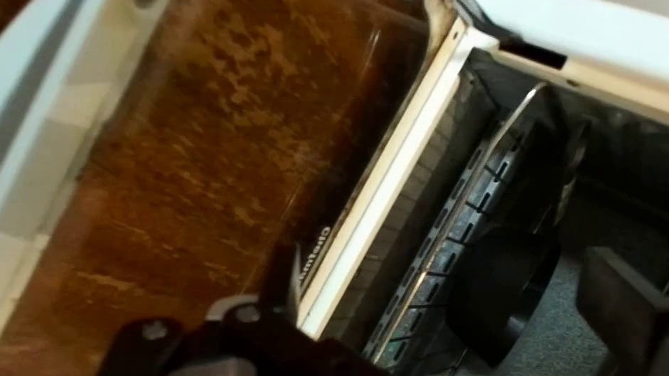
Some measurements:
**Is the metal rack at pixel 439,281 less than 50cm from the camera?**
yes

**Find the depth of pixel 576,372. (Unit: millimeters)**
roughly 400mm

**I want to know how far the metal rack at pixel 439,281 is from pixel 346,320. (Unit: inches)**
roughly 2.7in

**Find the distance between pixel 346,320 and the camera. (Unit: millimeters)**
roughly 321mm

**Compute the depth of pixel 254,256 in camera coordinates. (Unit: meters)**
roughly 0.258m

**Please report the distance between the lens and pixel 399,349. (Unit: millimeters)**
roughly 347mm

